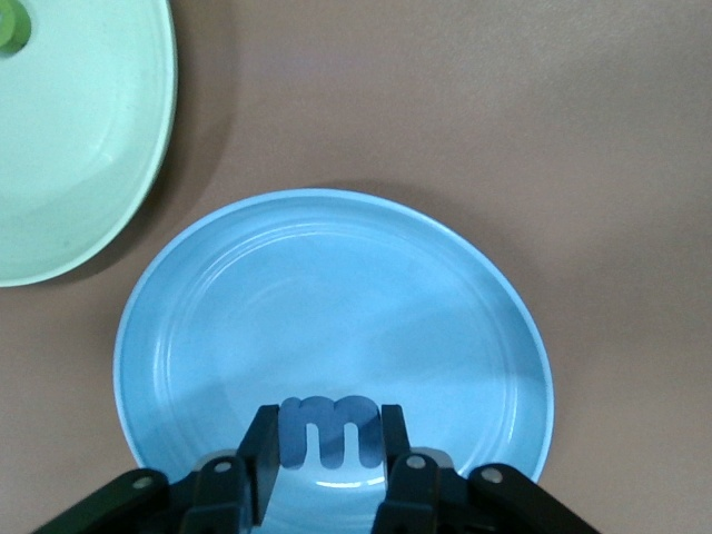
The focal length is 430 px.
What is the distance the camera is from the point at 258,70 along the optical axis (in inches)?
7.34

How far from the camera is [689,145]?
175 mm

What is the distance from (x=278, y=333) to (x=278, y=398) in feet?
0.115

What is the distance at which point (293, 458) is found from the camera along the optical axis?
0.144 metres

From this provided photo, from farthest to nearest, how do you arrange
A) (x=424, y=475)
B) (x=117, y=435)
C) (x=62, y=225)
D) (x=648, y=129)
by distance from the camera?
(x=117, y=435) > (x=62, y=225) > (x=648, y=129) > (x=424, y=475)

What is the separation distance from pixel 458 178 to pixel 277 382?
13.0 cm

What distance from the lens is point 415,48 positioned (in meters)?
0.177

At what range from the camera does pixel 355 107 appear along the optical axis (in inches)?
7.31

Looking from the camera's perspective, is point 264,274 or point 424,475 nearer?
point 424,475

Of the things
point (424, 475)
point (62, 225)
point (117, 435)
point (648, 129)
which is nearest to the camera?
point (424, 475)

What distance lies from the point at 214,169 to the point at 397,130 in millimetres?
86

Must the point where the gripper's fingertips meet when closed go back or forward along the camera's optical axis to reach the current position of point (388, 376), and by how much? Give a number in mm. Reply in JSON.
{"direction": "forward", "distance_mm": 42}

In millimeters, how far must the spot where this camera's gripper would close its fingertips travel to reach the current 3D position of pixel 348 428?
34

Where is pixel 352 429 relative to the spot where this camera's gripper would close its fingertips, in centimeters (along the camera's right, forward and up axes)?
(0.8, 3.3, -1.4)

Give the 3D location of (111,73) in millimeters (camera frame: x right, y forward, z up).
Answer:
(-109, 189, 86)

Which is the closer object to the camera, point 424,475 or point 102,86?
point 424,475

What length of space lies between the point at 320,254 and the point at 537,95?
11.4 centimetres

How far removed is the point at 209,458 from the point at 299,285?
95 millimetres

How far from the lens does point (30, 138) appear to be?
0.658ft

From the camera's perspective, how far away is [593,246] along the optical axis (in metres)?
0.188

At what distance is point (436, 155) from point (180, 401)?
17.2 centimetres

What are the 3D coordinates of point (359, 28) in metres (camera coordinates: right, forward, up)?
(0.001, 0.178, 0.100)

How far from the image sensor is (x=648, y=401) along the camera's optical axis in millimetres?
203

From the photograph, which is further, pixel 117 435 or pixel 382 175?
pixel 117 435

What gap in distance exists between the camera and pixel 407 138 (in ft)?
0.611

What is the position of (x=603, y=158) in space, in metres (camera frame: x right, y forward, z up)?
(0.103, 0.179, 0.046)

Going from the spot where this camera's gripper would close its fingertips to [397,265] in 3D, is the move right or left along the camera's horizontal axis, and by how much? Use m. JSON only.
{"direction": "right", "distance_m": 0.028}
